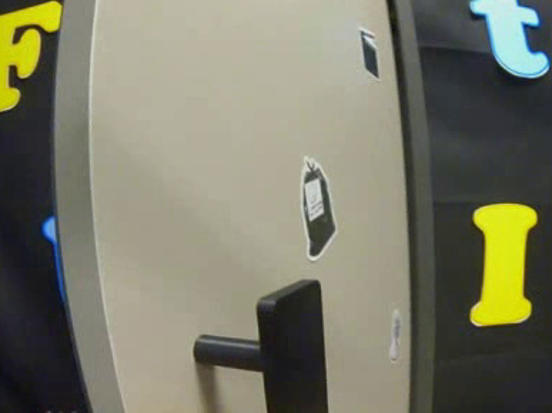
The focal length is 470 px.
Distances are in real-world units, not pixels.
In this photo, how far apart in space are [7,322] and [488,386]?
117.8 centimetres

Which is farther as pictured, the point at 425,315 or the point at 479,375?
the point at 479,375

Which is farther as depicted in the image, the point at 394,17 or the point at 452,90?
the point at 452,90

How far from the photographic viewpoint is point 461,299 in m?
1.005

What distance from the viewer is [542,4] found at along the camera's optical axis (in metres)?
1.012

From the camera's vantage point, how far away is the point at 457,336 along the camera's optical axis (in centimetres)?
100.5

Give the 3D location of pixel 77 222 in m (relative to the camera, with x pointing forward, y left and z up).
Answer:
(0.108, 0.049, -0.004)

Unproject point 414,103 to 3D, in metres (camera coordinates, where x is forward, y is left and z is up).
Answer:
(0.464, -0.142, 0.126)

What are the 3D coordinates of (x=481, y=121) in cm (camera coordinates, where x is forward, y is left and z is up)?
(100.5, -47.3, 23.8)

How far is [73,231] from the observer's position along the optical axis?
0.356 feet

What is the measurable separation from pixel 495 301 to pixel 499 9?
84.8cm

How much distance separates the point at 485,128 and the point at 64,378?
1.174 meters

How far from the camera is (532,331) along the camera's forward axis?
99.1 cm

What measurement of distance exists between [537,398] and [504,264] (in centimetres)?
44.2

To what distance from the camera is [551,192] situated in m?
0.994

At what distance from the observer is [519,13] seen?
3.289 feet

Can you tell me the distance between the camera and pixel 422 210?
457mm

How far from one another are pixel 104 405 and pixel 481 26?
3.935 ft

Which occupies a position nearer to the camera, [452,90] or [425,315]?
[425,315]

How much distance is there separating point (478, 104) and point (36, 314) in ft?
3.776

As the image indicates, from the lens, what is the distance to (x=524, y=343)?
0.992m
